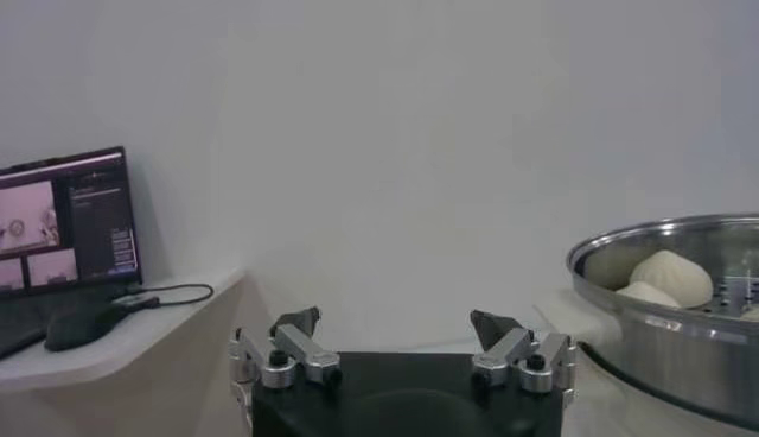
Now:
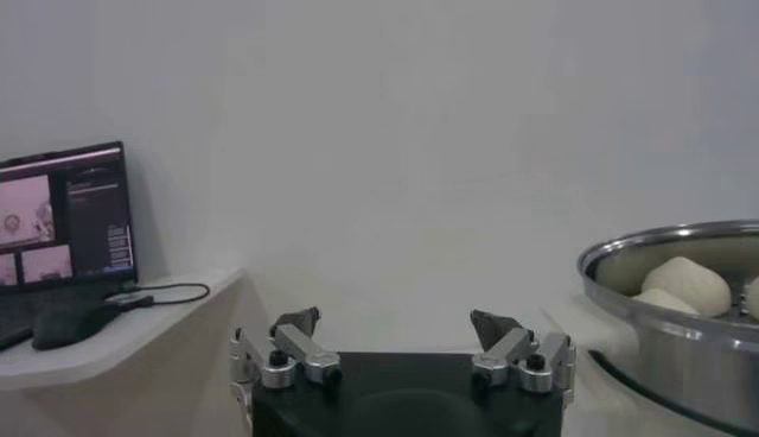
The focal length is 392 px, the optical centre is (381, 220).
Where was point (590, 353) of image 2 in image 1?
[578, 344]
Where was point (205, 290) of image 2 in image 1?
[209, 290]
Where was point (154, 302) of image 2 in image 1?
[160, 303]
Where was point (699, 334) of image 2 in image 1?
[678, 325]
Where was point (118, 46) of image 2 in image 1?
[116, 52]
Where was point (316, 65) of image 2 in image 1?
[312, 69]
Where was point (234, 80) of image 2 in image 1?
[232, 84]
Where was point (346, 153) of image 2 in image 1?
[344, 154]
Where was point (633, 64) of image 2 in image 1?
[622, 63]
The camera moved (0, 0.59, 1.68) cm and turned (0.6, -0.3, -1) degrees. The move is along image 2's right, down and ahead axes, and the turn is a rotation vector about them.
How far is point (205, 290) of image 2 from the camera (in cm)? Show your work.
Match in image 1: (209, 290)
Lens distortion: small
Without the rotation = (209, 290) rotated by (-0.6, 0.3, 1) degrees = (210, 291)
Disparity in x = 210 - 205 = 5 px, too small to triangulate
Depth by eye: about 57.1 cm
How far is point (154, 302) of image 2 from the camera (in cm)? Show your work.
Match in image 1: (160, 303)
Lens distortion: small
Without the rotation = (160, 303) rotated by (-0.6, 0.3, 1) degrees = (161, 303)
Disparity in x = 161 - 154 = 7 px, too small to triangulate
Depth by eye: about 54.7 cm
